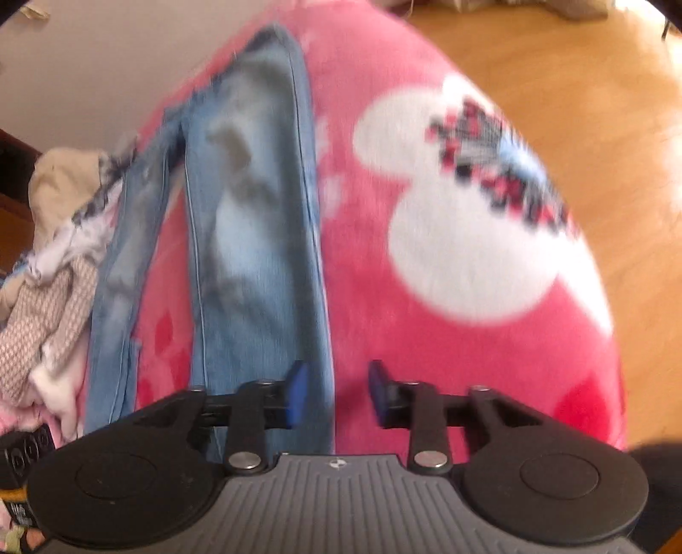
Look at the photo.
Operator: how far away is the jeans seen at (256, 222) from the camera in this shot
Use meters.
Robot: Somewhere near 0.255 meters.
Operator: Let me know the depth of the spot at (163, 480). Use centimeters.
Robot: It's about 4.1 centimeters away.
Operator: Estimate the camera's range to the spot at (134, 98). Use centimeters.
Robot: The camera is 124.0 centimeters from the spot at (134, 98).
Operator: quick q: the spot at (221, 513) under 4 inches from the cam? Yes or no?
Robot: Yes
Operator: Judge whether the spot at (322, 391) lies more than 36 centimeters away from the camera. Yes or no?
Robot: No
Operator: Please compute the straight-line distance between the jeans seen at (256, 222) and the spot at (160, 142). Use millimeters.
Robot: 360 millimeters
